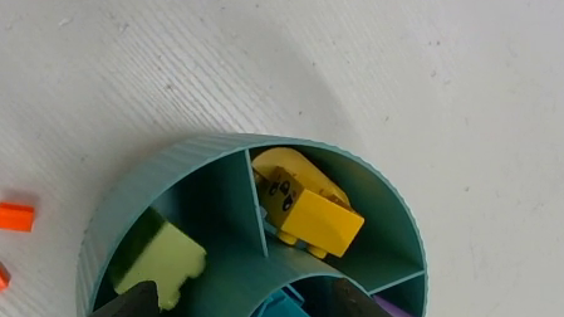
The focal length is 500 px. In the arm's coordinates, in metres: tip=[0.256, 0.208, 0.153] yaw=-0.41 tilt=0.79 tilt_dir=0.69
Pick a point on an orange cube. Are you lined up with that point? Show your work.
Orange cube: pixel (14, 216)
Going straight down, the gripper lands at: (190, 250)
Gap right in the image ≈ -0.066 m
Gap up in the image ≈ 0.012 m
Image right, in the arm's axes = (cos(yaw), sin(yaw)) = (cos(-0.41), sin(-0.41)) = (0.917, -0.399)
Image up, in the arm's axes = (-sin(yaw), cos(yaw)) = (0.399, 0.917)
Move = gap right × image right + gap up × image up = -0.066 × (0.917, -0.399) + 0.012 × (0.399, 0.917) = (-0.056, 0.037) m
Target = tip + move = (0.256, 0.208) + (-0.056, 0.037) = (0.200, 0.245) m
Length of the move = √((-0.056)² + 0.037²) = 0.067 m
Lined up (within 0.02 m)? 0.067 ≥ 0.02, so no
